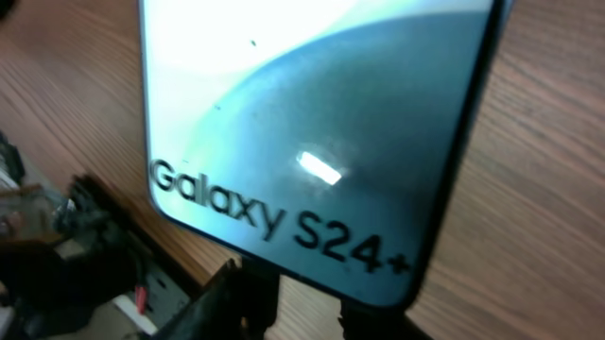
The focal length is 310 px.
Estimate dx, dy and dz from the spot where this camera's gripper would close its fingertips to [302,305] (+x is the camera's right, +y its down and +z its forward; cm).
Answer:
(0.3, 10.9, 22.6)

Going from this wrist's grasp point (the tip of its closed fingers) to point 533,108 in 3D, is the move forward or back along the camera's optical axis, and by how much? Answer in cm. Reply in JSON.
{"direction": "forward", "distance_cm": 13.9}

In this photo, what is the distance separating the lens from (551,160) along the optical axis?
0.233 metres

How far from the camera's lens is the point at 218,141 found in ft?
0.225

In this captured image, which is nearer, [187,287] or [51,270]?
[51,270]

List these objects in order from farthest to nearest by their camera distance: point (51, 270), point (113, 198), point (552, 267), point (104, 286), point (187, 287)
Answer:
point (113, 198) → point (187, 287) → point (104, 286) → point (51, 270) → point (552, 267)

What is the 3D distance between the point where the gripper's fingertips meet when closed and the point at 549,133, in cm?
24.3

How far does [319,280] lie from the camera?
67 millimetres

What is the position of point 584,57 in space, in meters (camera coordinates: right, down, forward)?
(0.207, -0.081, 0.221)

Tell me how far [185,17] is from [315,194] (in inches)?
1.79

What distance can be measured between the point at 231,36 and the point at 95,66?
0.453 m

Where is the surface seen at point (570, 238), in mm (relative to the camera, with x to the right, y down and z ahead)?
(207, 53, 232)

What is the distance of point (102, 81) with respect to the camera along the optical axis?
40.9cm

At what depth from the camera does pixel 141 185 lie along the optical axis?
0.397 m

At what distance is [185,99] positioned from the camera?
0.227 feet

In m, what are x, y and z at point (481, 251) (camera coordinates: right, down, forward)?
(0.152, 0.070, 0.255)

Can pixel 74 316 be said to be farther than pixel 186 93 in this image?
Yes

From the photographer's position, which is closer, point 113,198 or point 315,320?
point 315,320

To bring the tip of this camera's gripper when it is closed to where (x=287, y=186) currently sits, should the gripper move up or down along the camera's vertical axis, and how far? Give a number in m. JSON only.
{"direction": "up", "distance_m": 0.031}

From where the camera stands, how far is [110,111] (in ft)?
1.338

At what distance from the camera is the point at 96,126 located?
42.0 centimetres

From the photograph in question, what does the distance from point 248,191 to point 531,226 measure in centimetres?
26.4

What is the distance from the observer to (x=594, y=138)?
0.222m

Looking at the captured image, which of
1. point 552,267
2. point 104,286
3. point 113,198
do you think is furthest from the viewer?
point 113,198

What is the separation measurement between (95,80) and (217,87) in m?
0.447

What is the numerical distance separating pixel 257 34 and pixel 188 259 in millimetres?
370

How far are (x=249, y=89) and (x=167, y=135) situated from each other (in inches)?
1.04
